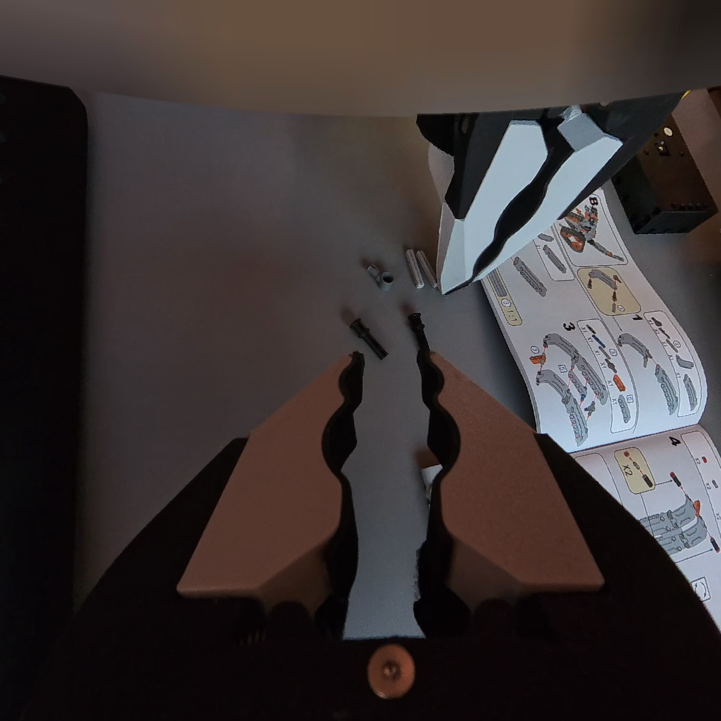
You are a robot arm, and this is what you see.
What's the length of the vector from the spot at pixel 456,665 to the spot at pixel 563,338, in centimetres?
Approx. 20.9 centimetres

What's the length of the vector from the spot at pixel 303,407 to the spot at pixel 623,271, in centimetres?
Approx. 25.7 centimetres

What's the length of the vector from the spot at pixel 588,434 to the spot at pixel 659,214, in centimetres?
Approx. 17.3 centimetres

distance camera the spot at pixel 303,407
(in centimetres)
Approx. 10.6 centimetres

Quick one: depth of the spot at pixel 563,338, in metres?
Approx. 0.221 metres

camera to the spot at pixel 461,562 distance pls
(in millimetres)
Approx. 66 millimetres

